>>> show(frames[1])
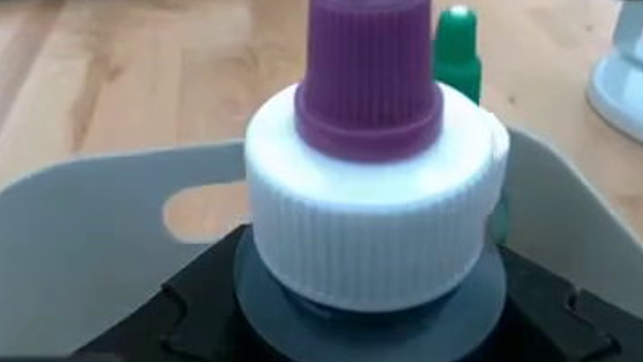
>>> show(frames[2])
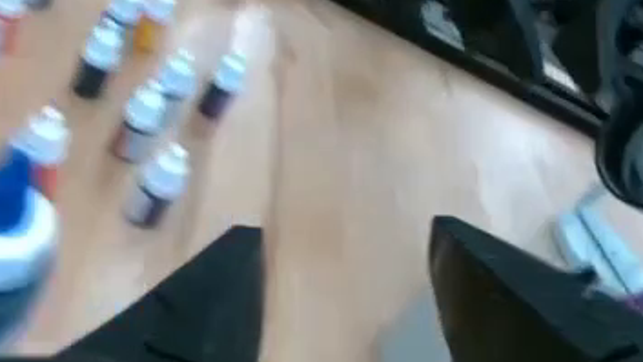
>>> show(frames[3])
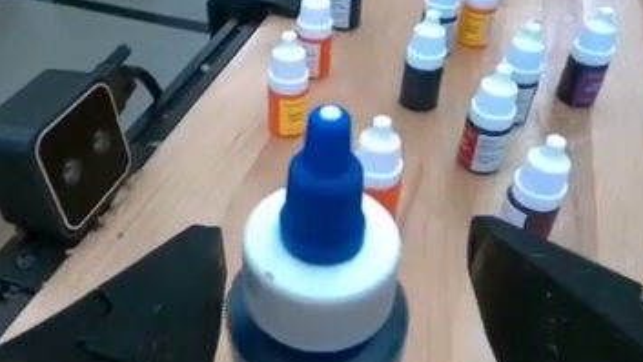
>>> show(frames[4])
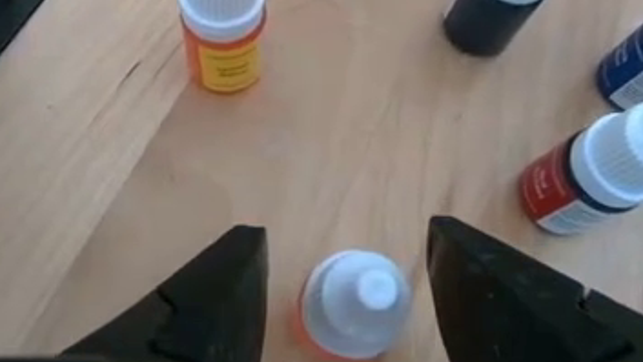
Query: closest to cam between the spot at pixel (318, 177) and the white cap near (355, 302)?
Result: the white cap near (355, 302)
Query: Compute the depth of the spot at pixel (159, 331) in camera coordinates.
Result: 6.4 centimetres
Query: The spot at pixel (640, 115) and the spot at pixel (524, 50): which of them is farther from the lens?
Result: the spot at pixel (524, 50)
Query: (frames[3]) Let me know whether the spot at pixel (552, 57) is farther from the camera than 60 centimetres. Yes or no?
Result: no
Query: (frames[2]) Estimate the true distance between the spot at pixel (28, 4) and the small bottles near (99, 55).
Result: 8.9 centimetres
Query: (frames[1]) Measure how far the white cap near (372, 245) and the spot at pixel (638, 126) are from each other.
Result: 26.9 centimetres
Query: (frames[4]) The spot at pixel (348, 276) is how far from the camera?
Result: 9.2 centimetres
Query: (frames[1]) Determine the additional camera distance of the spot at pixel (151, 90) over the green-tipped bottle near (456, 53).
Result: 22.6 centimetres
